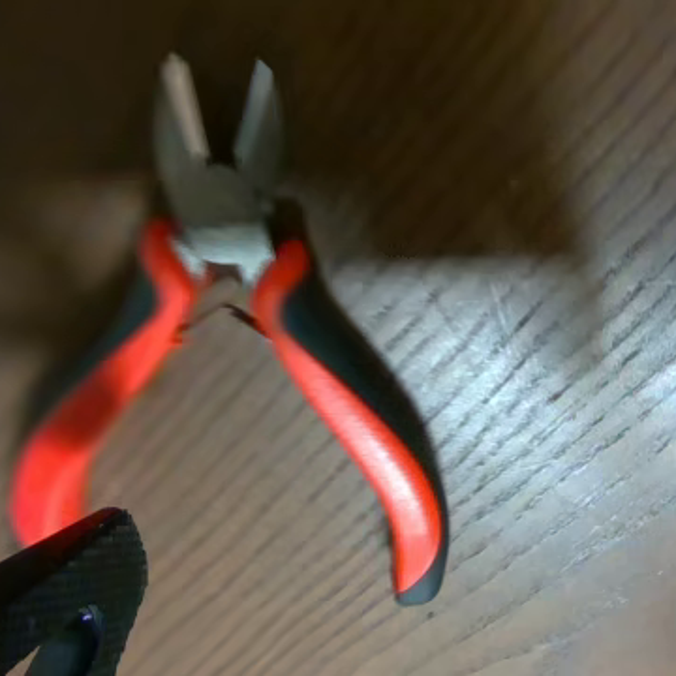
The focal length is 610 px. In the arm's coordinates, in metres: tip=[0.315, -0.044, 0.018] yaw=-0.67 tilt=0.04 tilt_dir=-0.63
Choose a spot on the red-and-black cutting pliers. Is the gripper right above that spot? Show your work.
Red-and-black cutting pliers: pixel (220, 196)
Going straight down, the gripper lands at: (412, 481)
Error right in the image: about -0.028 m
Error up in the image: about 0.052 m
Image right, in the arm's axes = (cos(yaw), sin(yaw)) = (cos(-0.67), sin(-0.67)) = (0.784, -0.621)
Image up, in the arm's axes = (-sin(yaw), cos(yaw)) = (0.621, 0.784)
Move = error right * image right + error up * image up = -0.028 * (0.784, -0.621) + 0.052 * (0.621, 0.784) = (0.010, 0.058) m
Target = tip + move = (0.315, -0.044) + (0.010, 0.058) = (0.325, 0.014) m
Distance to move = sqrt(0.010^2 + 0.058^2) = 0.059 m
Lined up (within 0.02 m)? 0.059 >= 0.02, so no
